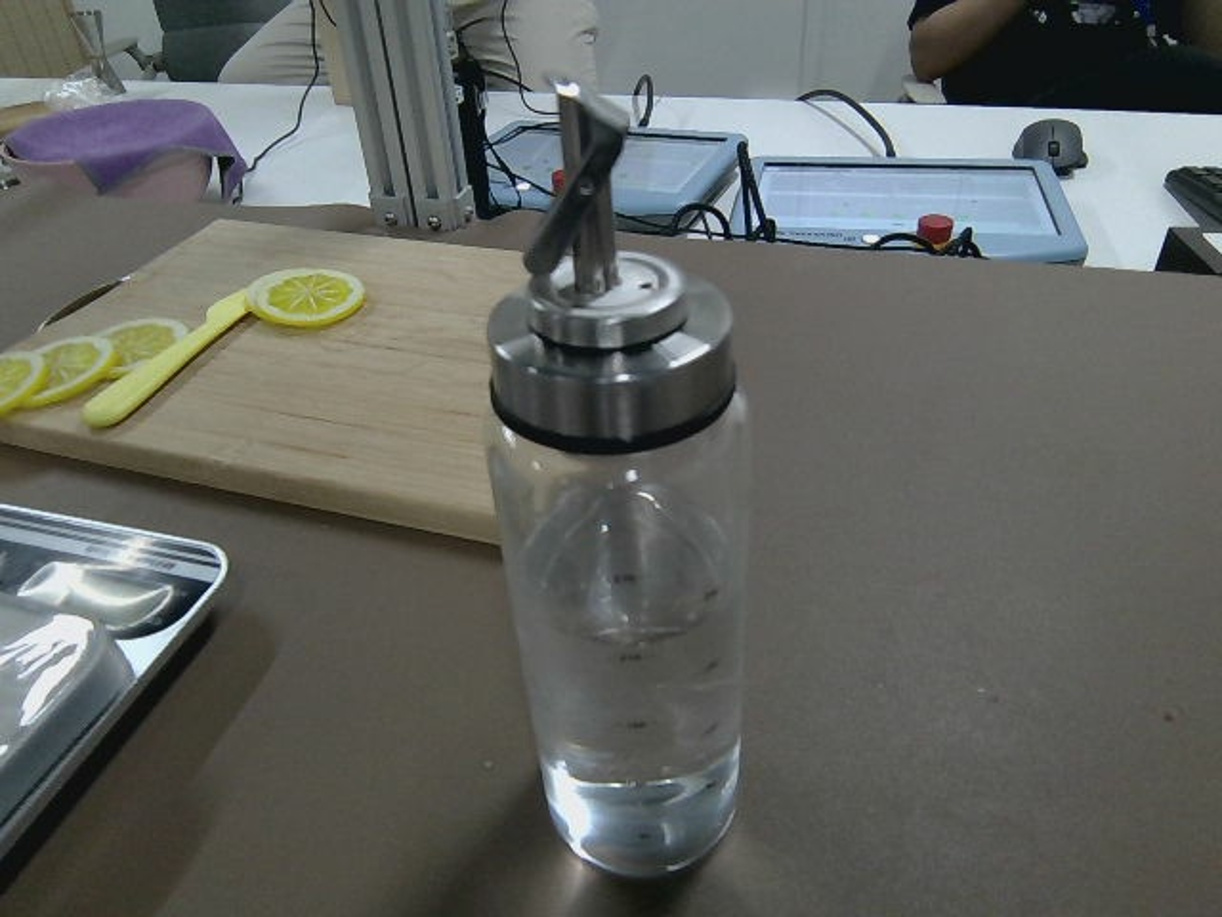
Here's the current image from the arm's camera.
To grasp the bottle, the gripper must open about 57 mm.
